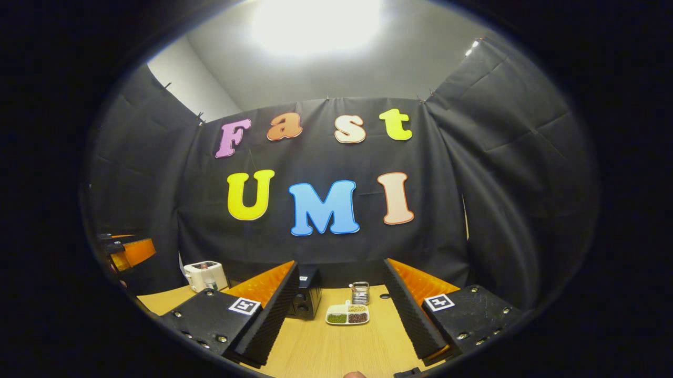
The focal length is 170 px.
white divided food plate pixel: x=347, y=314
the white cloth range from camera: can't see any white cloth
